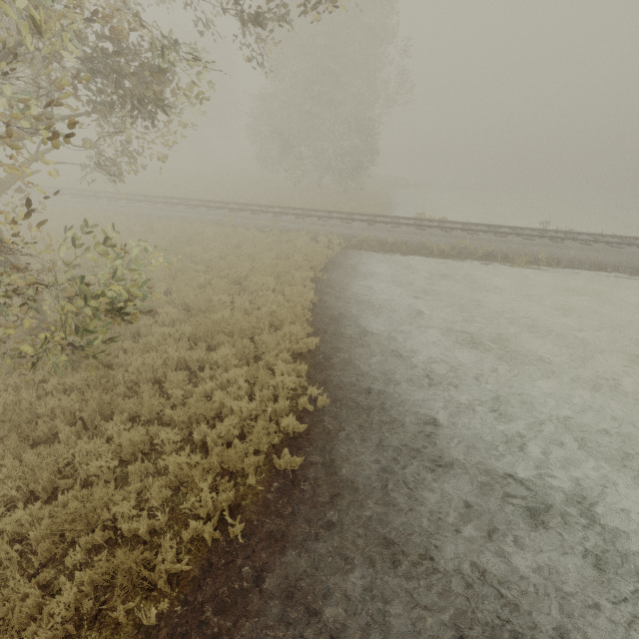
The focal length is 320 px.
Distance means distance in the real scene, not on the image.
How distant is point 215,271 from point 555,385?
444 inches

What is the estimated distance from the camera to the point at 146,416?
6.34 metres

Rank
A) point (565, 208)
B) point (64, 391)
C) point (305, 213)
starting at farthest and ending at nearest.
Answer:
point (565, 208)
point (305, 213)
point (64, 391)

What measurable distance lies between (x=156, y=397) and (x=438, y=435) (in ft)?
19.3

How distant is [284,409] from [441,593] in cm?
384

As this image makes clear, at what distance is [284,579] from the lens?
4332 millimetres

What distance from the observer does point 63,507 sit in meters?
4.85

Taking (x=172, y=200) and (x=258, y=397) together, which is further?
(x=172, y=200)

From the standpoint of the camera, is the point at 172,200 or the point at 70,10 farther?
the point at 172,200

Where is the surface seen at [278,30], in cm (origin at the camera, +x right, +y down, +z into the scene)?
(-277, -1931, 2134)

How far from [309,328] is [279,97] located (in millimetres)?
22610

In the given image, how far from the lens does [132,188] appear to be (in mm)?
27141

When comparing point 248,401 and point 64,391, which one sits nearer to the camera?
point 248,401

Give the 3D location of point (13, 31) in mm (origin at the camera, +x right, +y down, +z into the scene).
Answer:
(-8972, -8445, 9367)

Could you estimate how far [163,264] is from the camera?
648 centimetres

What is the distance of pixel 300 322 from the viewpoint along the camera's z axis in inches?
382

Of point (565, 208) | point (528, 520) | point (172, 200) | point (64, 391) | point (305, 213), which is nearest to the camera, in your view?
point (528, 520)

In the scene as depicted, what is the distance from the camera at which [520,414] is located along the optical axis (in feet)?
24.0

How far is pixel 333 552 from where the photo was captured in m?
4.64

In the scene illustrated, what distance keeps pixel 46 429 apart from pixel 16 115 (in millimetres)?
5160

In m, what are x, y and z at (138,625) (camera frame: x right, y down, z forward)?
(-2.18, 3.69, 3.85)

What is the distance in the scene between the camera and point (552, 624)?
13.5ft
